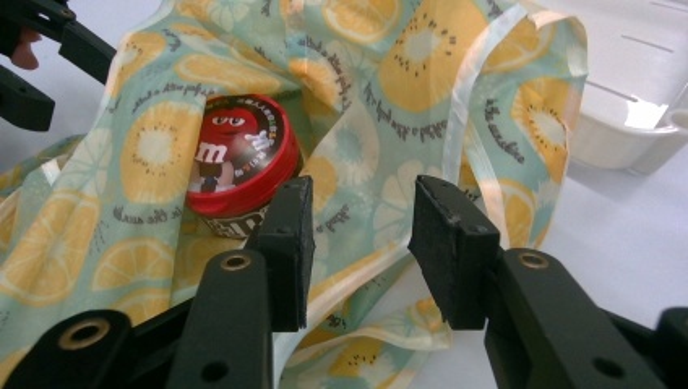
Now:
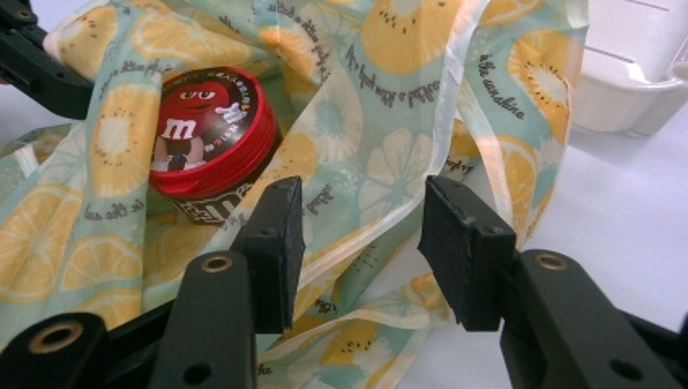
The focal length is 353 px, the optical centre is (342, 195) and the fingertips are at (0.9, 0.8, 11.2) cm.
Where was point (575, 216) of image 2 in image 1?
[572, 248]
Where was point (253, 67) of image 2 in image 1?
[282, 95]
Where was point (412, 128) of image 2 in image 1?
[424, 161]
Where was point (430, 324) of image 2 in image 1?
[432, 347]
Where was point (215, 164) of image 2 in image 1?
[243, 188]
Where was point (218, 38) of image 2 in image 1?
[252, 67]
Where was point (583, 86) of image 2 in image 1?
[584, 126]
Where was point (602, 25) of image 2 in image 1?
[609, 62]
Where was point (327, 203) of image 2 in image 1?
[343, 222]
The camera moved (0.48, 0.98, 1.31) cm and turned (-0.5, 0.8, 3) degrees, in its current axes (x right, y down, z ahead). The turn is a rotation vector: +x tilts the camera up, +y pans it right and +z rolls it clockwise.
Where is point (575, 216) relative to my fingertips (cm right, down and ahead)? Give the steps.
In image 1: (572, 248)
Lens distortion: small
Without the rotation = (572, 248) rotated by (0.5, -0.8, -3) degrees = (567, 233)
Parallax in y = 233 - 216 = 17 px
Pixels from centre = 233 - 195 = 38 px
Depth = (focal length * move down - pixels from centre * move ahead) / parallax = (353 * 0.98 - 38 * 1.31) / 17 = (345.94 - 49.78) / 17 = 296.16 / 17 = 17.4 cm
Right of the camera = (x - centre x) * depth / focal length = (575 - 342) * 17.4 / 353 = 11.5 cm
Down from the camera = (y - centre y) * depth / focal length = (216 - 195) * 17.4 / 353 = 1.0 cm
From the fingertips = (right, down, depth) - fingertips = (11.5, 1.0, 17.4) - (0.9, 0.8, 11.2) = (10.6, 0.2, 6.2) cm
Between the fingers? no
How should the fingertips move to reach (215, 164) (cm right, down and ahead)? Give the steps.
In image 1: (243, 188)
Lens distortion: small
Without the rotation = (243, 188) rotated by (0.5, -0.8, -3) degrees = (237, 190)
Parallax in y = 190 - 164 = 26 px
Pixels from centre = 190 - 195 = -5 px
Depth = (focal length * move down - pixels from centre * move ahead) / parallax = (353 * 0.98 - (-5) * 1.31) / 26 = (345.94 - (-6.55)) / 26 = 352.49 / 26 = 13.6 cm
Right of the camera = (x - centre x) * depth / focal length = (215 - 342) * 13.6 / 353 = -4.9 cm
Down from the camera = (y - centre y) * depth / focal length = (164 - 195) * 13.6 / 353 = -1.2 cm
From the fingertips = (right, down, depth) - fingertips = (-4.9, -1.2, 13.6) - (0.9, 0.8, 11.2) = (-5.8, -2.0, 2.4) cm
Between the fingers? no
